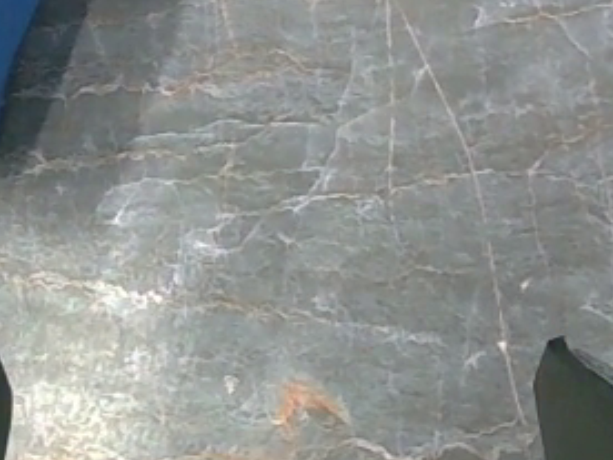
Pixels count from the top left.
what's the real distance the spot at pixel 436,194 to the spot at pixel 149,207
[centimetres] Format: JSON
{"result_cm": 8.1}
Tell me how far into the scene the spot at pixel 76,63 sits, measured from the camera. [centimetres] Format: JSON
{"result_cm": 28.7}
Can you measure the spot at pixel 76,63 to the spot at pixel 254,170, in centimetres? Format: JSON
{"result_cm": 6.6}
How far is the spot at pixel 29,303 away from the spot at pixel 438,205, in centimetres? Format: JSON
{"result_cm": 12.0}
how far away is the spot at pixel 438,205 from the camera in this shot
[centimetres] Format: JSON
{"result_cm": 25.9}
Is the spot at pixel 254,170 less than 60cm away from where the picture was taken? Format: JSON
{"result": true}
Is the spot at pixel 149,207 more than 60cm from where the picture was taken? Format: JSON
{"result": false}
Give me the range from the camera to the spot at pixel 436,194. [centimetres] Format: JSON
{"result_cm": 26.0}
